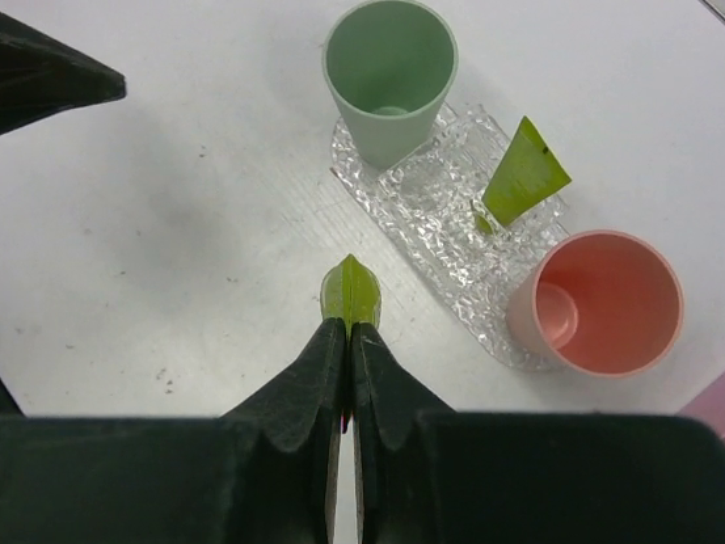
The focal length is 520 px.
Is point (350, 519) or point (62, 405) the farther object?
point (62, 405)

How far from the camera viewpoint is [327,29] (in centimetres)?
48.0

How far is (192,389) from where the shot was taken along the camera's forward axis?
44.0cm

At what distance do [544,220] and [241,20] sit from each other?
337mm

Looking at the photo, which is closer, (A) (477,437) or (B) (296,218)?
(A) (477,437)

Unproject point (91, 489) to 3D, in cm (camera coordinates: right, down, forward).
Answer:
(-1.6, 1.3, 3.0)

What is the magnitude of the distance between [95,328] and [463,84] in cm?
39.5

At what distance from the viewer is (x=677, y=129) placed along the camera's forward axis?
44.7cm

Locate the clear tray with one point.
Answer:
(445, 237)

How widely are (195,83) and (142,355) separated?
255 millimetres

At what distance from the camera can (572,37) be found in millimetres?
464

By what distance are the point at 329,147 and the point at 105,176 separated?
0.690ft

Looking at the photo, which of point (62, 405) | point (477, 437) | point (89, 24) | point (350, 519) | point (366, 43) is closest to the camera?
point (477, 437)

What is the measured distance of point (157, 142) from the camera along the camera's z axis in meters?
0.474

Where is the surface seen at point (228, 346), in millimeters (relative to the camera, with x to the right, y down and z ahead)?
(-115, 64, 443)

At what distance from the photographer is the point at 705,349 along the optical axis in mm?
419

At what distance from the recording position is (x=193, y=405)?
43.8cm

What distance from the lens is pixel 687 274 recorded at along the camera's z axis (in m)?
0.429

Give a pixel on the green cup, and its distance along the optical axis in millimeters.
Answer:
[390, 67], 404 millimeters

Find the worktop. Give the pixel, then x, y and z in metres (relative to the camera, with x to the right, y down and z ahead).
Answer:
(176, 218), at (-0.168, -0.049, 0.462)
